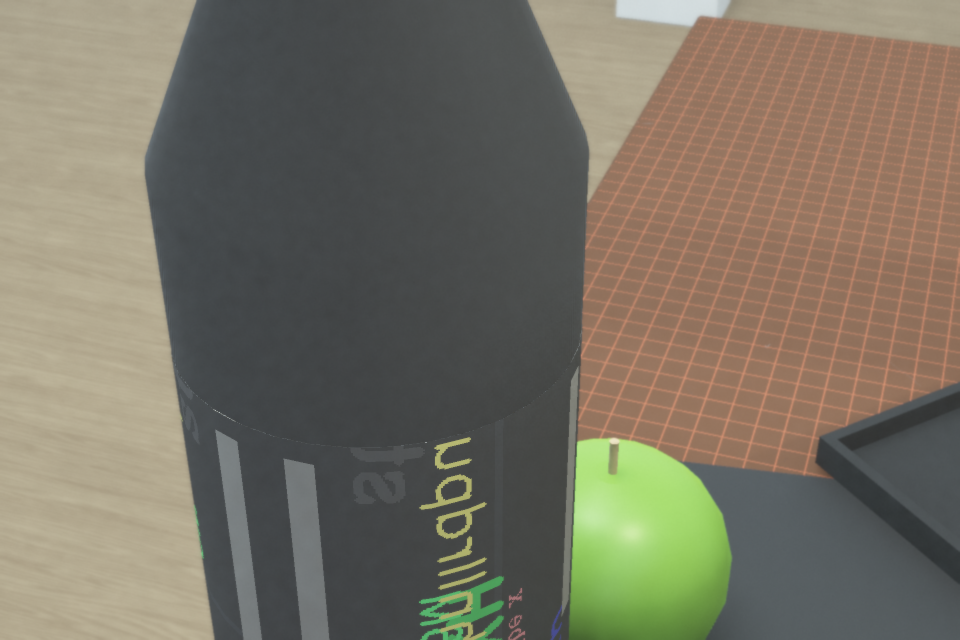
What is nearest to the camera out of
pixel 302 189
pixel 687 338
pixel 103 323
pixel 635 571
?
pixel 302 189

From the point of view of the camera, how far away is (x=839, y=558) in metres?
0.43

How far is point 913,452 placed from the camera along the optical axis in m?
0.46

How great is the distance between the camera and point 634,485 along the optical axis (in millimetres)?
362

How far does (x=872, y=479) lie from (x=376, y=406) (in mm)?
256

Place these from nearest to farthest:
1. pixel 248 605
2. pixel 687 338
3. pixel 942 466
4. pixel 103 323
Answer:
1. pixel 248 605
2. pixel 942 466
3. pixel 687 338
4. pixel 103 323

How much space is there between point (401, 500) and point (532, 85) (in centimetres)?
7.3

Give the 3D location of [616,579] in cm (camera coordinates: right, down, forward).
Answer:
(3.4, 6.4, 35.0)

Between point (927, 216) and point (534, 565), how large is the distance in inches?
15.50

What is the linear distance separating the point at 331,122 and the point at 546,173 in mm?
37

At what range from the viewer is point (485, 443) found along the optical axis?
0.24m

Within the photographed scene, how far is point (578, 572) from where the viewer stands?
35.1 centimetres

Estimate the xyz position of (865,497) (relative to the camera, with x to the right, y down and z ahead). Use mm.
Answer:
(121, 56, 445)

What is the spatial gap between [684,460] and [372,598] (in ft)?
0.77

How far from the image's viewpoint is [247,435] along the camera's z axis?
0.781 feet

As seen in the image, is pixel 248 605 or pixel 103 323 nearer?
pixel 248 605

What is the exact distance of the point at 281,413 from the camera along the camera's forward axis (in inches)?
9.12

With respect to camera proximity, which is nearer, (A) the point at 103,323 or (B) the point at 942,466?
(B) the point at 942,466

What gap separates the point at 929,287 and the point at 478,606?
35.2 cm

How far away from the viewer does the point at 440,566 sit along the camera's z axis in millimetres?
250

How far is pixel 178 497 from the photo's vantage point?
154.1 cm

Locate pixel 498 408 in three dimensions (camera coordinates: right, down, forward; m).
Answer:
(0.003, 0.015, 0.237)
